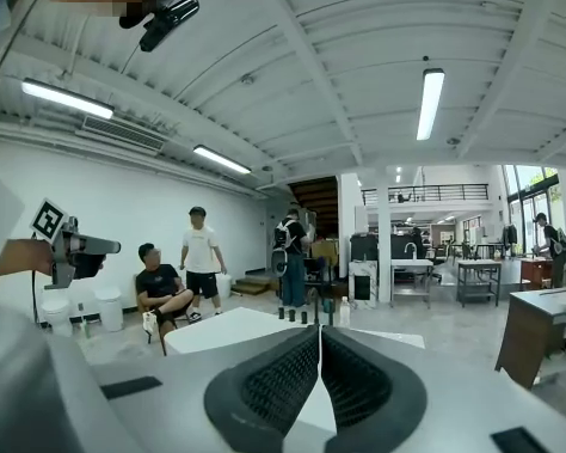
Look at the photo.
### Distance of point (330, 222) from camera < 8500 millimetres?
yes

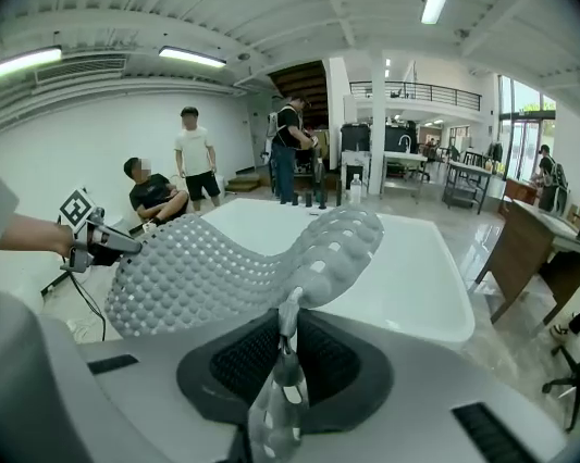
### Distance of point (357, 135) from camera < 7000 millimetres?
yes

